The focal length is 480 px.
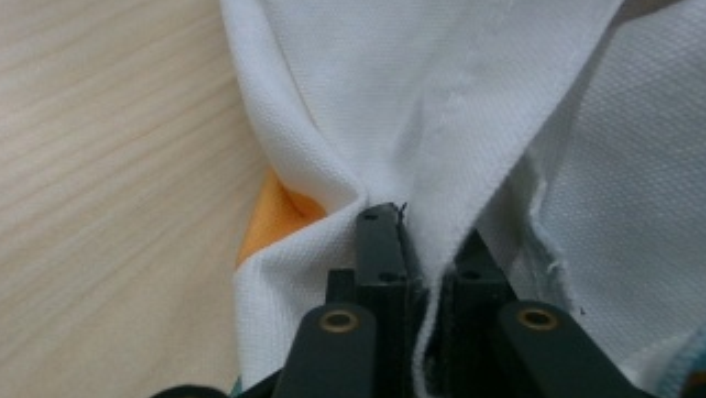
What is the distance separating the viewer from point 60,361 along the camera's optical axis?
0.117 metres

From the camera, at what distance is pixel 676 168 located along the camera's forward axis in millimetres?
84

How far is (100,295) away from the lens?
0.413 ft

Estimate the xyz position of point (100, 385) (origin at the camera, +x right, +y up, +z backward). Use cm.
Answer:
(-6.0, -4.5, -11.5)

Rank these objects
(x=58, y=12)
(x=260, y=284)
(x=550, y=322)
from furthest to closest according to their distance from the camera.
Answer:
(x=58, y=12) > (x=260, y=284) > (x=550, y=322)

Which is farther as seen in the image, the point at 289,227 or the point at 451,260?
the point at 289,227

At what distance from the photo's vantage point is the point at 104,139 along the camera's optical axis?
5.91 inches

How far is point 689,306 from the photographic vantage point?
0.086 metres

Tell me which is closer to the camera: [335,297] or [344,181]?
[335,297]

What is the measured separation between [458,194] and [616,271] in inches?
1.41

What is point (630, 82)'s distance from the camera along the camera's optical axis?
0.087m

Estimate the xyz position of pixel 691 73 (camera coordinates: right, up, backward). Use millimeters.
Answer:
(59, 22, -80)

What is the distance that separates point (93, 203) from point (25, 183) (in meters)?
0.020

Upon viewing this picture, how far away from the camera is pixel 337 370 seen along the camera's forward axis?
61 mm

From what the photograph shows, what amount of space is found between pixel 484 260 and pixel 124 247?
100 millimetres

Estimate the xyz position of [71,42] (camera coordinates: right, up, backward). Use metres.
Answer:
(-0.098, 0.055, -0.171)

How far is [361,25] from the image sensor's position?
161 mm

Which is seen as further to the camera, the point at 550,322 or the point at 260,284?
the point at 260,284

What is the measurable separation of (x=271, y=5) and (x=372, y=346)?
13.2cm

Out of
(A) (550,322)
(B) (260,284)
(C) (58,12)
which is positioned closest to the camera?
(A) (550,322)

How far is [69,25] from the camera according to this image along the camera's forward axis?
0.577ft

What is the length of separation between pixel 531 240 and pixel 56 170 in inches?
5.25

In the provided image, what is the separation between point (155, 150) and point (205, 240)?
3.5cm
